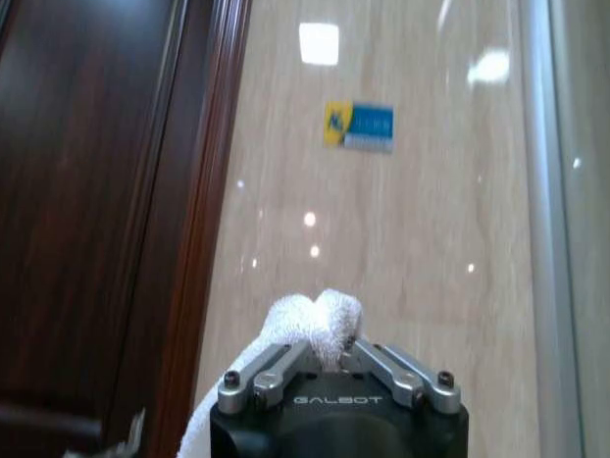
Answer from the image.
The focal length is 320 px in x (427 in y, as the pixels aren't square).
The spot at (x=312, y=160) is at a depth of 567 mm.
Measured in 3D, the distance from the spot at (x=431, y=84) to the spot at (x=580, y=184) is 267 mm.
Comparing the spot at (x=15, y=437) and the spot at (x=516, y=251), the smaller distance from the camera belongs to the spot at (x=516, y=251).
